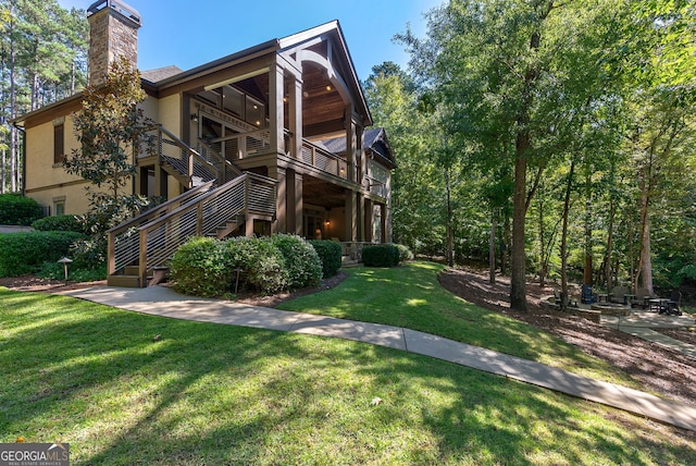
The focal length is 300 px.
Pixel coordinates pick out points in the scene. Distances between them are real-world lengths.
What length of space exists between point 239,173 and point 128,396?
27.9ft

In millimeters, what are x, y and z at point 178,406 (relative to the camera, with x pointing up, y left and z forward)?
(-1383, 1348, 2393)

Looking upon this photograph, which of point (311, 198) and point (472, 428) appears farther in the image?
point (311, 198)

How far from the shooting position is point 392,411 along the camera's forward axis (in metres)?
2.63

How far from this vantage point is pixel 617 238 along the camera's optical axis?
56.3 feet

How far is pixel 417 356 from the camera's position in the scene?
156 inches

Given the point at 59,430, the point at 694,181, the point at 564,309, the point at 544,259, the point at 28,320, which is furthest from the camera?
the point at 544,259

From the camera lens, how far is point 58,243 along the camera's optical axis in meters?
8.54

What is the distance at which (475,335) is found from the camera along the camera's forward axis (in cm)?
530

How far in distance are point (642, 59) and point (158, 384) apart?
932 cm

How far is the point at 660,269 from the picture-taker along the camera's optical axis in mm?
21406

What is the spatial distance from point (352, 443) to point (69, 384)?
249 centimetres

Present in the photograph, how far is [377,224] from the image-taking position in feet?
67.8

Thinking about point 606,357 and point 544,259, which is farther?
point 544,259

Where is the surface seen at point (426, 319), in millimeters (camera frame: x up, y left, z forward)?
(-1661, -1515, 5766)

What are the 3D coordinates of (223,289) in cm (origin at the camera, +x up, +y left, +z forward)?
(-117, 260, 627)

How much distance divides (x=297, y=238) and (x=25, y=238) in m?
7.26

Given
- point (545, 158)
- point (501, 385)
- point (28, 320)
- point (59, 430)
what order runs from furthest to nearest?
point (545, 158)
point (28, 320)
point (501, 385)
point (59, 430)

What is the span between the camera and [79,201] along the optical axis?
12258 millimetres

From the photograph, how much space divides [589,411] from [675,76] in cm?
615

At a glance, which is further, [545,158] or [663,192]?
[663,192]

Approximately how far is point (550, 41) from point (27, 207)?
67.1 feet

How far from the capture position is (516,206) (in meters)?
9.09
